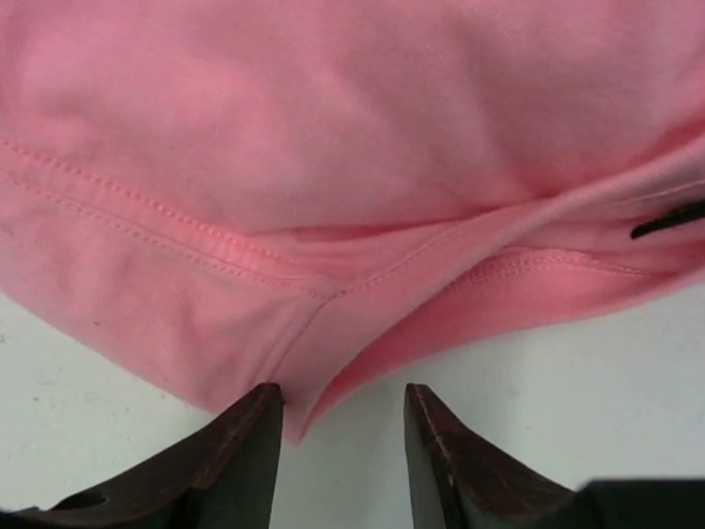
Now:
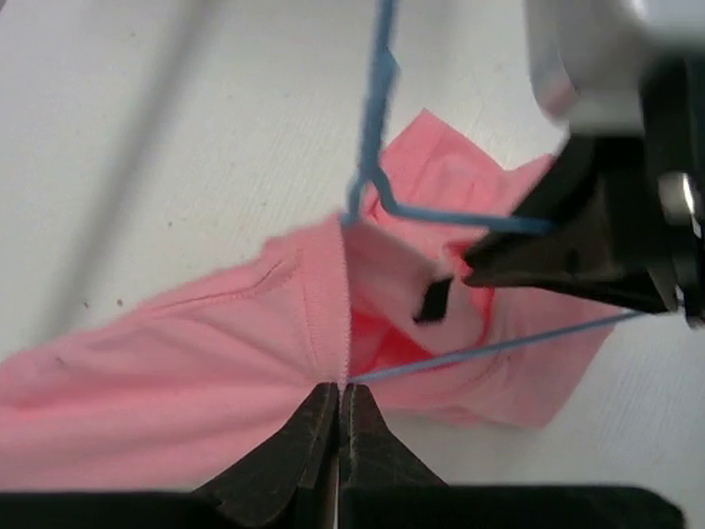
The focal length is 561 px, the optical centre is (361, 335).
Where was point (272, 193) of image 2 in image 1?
out of view
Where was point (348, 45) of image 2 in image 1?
out of view
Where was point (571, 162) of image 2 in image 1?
moved
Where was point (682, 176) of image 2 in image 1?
moved
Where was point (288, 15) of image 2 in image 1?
out of view
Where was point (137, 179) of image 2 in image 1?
out of view
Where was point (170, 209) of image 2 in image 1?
out of view
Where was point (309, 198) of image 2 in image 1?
out of view
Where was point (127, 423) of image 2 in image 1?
out of view
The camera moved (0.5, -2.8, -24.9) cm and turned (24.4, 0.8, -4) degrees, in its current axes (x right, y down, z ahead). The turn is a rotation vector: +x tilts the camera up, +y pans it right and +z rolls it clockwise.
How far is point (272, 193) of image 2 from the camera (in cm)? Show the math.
Match in image 1: out of view, so can't triangulate
Depth ≈ 42.4 cm
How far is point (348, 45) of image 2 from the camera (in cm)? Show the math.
Match in image 1: out of view, so can't triangulate
Depth ≈ 43.5 cm
